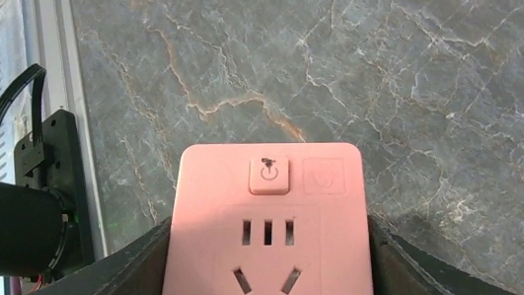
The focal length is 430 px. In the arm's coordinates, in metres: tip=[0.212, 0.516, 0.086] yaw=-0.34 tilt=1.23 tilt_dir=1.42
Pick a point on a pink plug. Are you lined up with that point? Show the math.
Pink plug: pixel (269, 283)
Going straight down, the gripper lands at: (270, 224)
Error right in the image ≈ 0.012 m
Error up in the image ≈ -0.021 m
Image right, in the arm's axes = (cos(yaw), sin(yaw)) = (cos(-0.34), sin(-0.34)) = (0.943, -0.333)
Image up, in the arm's axes = (-sin(yaw), cos(yaw)) = (0.333, 0.943)
Move = error right · image right + error up · image up = 0.012 · (0.943, -0.333) + (-0.021) · (0.333, 0.943) = (0.004, -0.024) m
Target = tip + move = (0.212, 0.516) + (0.004, -0.024) = (0.216, 0.492) m
Distance to move = √(0.004² + (-0.024)²) = 0.024 m
Lined up (within 0.02 m)? 0.024 ≥ 0.02, so no
